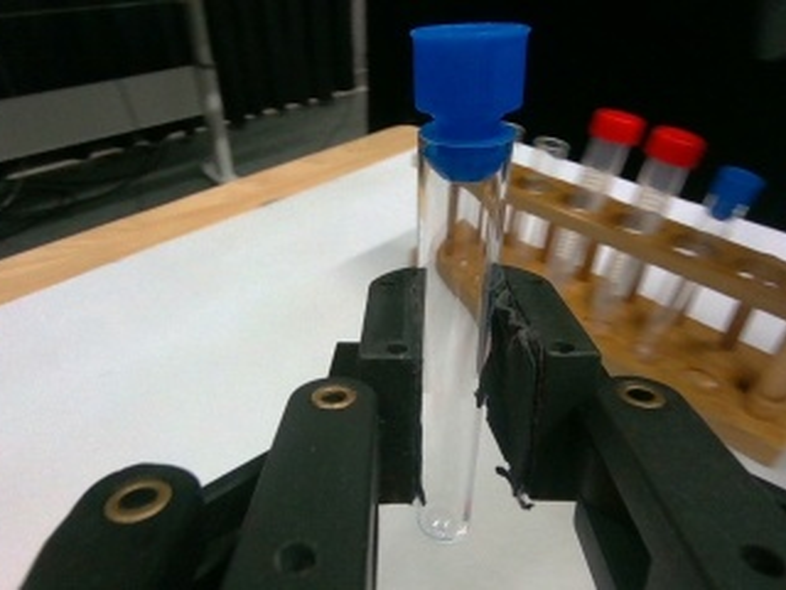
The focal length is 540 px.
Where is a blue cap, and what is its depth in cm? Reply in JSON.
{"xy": [735, 188], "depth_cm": 22.8}
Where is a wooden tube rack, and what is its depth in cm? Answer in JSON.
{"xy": [747, 387], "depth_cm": 27.8}
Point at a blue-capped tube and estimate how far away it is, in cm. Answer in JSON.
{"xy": [467, 55], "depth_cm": 5.8}
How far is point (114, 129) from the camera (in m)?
1.589
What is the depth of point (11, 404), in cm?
27.5
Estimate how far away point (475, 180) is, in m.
0.067
